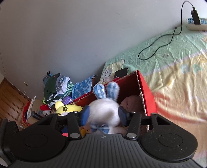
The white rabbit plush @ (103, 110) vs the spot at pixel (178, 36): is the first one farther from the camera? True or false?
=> false
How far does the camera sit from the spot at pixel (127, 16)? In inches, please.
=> 15.9 in
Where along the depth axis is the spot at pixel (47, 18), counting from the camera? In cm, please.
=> 44.8 cm
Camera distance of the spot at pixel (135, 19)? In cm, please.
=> 40.2 cm
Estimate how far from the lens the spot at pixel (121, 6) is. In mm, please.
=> 362 mm
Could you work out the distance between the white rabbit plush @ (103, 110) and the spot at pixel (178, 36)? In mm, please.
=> 465 mm
